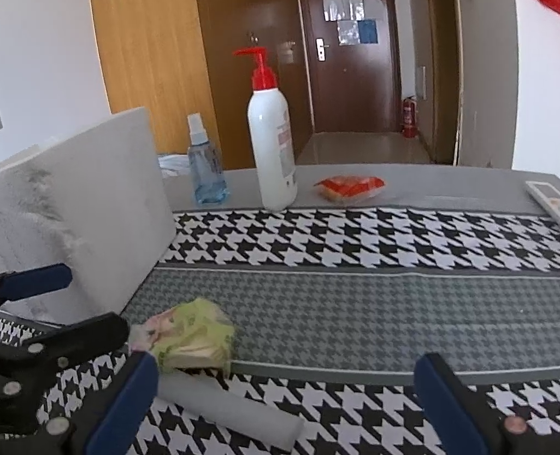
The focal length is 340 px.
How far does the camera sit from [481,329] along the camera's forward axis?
20.5 centimetres

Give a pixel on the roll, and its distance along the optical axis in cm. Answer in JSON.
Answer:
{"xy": [230, 412], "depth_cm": 17.2}

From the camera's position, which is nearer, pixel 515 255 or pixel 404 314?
pixel 404 314

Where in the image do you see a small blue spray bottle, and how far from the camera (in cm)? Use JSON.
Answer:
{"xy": [206, 174], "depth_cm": 44.5}

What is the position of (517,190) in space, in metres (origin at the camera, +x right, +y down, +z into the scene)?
(0.347, -0.064, 0.400)

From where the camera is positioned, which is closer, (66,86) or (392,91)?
(66,86)

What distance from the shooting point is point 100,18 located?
125.7 cm

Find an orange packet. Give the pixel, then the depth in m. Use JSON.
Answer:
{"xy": [348, 187], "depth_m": 0.396}

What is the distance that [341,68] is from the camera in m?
3.411

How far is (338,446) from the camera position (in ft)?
0.498

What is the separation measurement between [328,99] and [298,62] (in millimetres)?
658

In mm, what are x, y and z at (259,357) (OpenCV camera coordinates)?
(-15, 89, 218)

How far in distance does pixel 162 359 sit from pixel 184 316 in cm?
3.5

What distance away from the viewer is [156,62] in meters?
1.344

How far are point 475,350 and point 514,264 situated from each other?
4.86 inches

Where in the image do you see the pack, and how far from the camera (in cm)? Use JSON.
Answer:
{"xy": [192, 335], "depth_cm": 20.0}

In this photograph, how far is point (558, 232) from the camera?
11.62 inches

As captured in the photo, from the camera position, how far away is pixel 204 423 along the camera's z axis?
17.4cm

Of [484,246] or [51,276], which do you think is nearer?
[51,276]

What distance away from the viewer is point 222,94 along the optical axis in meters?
1.496

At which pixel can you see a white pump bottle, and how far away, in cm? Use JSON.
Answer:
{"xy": [271, 152], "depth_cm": 37.9}

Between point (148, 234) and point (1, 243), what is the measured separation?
156 mm
